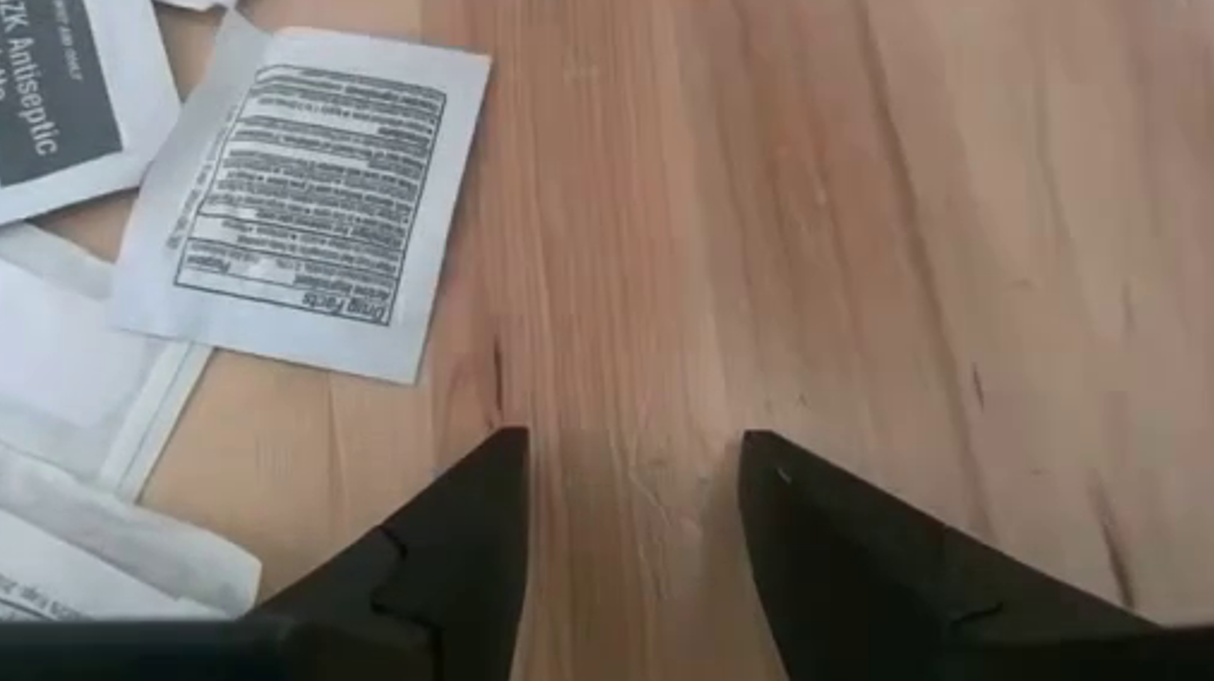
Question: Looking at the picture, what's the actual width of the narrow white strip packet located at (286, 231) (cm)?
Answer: 4.8cm, roughly.

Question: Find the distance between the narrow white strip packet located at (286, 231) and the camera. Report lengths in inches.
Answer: The narrow white strip packet located at (286, 231) sits about 4.7in away.

